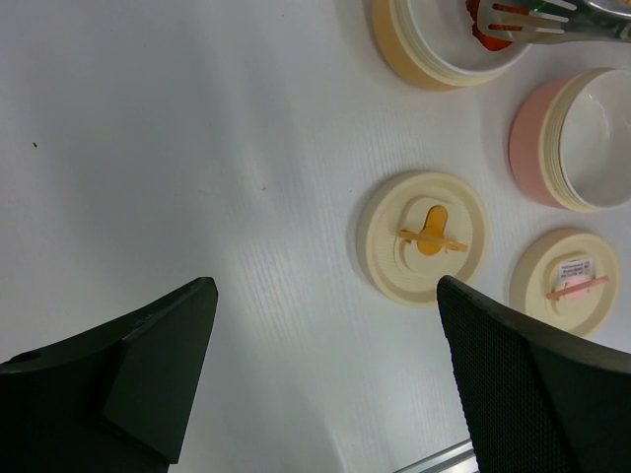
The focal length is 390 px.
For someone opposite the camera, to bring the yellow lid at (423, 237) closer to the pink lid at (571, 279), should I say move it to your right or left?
Left.

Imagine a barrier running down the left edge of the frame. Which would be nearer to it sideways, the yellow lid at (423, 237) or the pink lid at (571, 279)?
The yellow lid.

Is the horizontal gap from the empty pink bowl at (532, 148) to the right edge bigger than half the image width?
No.

